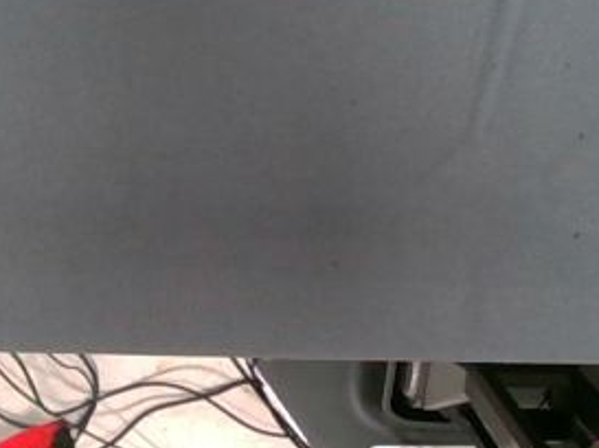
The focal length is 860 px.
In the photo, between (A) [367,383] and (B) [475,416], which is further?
(A) [367,383]

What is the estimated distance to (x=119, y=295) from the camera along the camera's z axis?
8.81 inches

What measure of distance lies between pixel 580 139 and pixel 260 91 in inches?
3.11

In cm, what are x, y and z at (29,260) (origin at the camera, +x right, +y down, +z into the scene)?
(-7.0, 0.9, 21.7)

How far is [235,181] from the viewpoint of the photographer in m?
0.211

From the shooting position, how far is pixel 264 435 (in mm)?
1392

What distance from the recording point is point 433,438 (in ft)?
3.244

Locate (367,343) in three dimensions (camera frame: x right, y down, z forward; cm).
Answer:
(1.8, 3.3, 23.6)

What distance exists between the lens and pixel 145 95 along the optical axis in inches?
7.83

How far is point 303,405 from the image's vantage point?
962 millimetres

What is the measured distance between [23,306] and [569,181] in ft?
0.474

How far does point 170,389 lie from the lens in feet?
4.370

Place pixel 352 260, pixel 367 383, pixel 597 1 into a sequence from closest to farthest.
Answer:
pixel 597 1 → pixel 352 260 → pixel 367 383

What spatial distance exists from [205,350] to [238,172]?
0.178 ft

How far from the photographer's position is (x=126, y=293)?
0.734ft

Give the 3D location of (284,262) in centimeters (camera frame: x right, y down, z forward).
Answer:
(-0.4, 1.0, 22.3)

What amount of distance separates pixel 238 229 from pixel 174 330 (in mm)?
35

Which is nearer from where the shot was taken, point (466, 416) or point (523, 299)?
point (523, 299)

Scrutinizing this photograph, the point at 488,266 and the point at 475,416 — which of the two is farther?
the point at 475,416

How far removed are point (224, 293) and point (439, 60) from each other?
0.081 metres

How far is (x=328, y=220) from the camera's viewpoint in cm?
21.8

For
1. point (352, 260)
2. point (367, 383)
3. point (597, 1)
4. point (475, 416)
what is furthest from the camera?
point (367, 383)

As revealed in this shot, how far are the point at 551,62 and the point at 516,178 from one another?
3.0 centimetres
